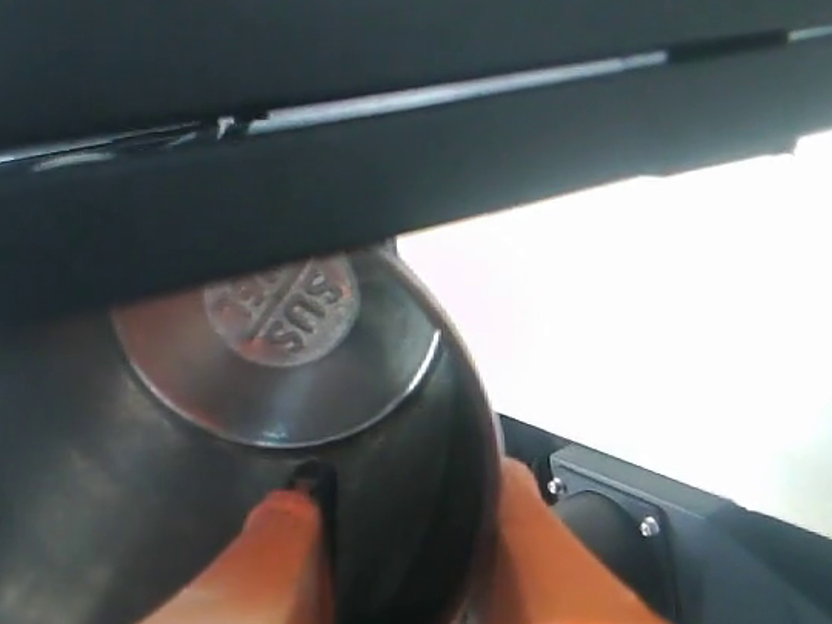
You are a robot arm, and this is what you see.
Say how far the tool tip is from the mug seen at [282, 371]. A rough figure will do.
0.05 m
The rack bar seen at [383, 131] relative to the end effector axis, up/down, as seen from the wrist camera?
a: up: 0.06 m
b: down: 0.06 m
a
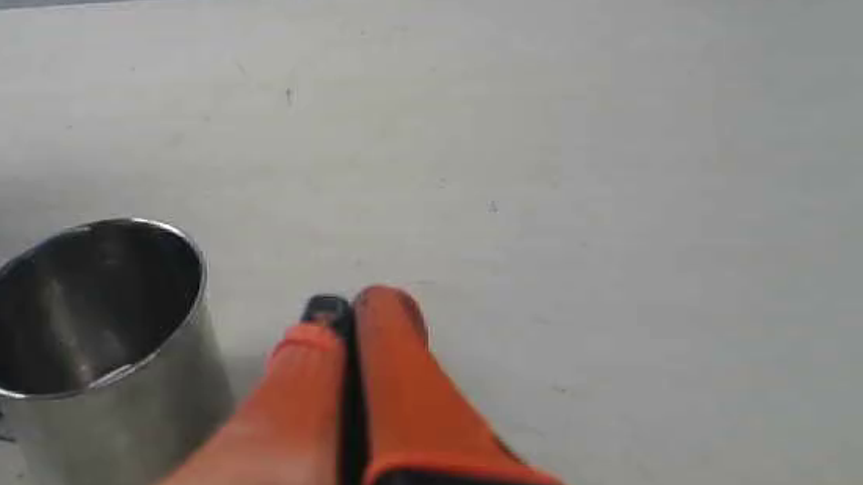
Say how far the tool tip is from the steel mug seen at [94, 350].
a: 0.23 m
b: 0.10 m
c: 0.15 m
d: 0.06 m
a
